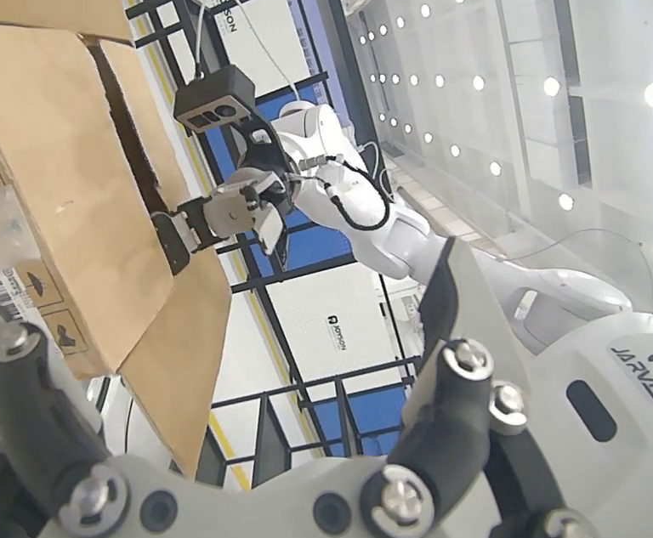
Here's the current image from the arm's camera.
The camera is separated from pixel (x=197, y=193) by 9.9 feet.
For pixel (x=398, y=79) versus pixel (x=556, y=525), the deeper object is pixel (x=398, y=79).
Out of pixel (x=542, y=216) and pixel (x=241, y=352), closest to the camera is pixel (x=241, y=352).
